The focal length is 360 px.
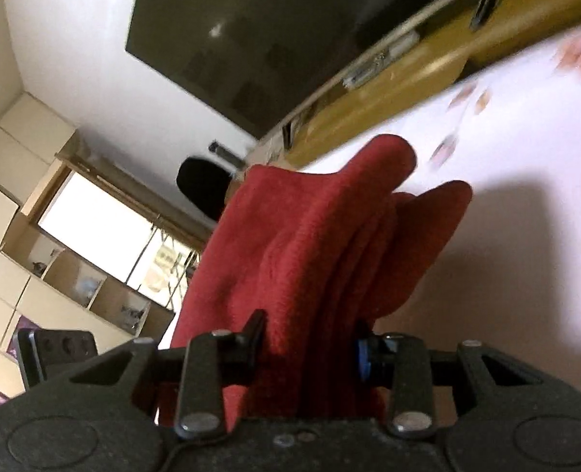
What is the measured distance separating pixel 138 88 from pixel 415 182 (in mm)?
1850

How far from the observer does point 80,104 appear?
211.6cm

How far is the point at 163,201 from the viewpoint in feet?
10.647

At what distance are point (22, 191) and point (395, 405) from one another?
3294 mm

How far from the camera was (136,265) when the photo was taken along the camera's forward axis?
326.6 cm

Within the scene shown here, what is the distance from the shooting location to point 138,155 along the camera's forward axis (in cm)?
251.3

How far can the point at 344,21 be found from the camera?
0.753 m

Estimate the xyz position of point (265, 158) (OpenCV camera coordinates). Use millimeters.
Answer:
(-106, -321, 1483)

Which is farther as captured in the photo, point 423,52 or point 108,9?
point 108,9

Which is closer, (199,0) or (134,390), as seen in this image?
(134,390)

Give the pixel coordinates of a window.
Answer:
(90, 230)

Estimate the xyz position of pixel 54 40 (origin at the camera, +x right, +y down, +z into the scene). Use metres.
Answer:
(-1.401, -1.134, 1.555)

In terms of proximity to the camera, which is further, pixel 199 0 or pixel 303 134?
pixel 303 134

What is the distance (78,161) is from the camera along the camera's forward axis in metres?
2.715

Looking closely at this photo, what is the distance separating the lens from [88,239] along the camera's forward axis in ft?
9.794

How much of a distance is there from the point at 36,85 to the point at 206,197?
5.554 feet

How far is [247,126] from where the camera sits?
1303 millimetres

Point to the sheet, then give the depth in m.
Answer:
(558, 220), 0.177 m

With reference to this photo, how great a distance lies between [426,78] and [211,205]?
6.523ft
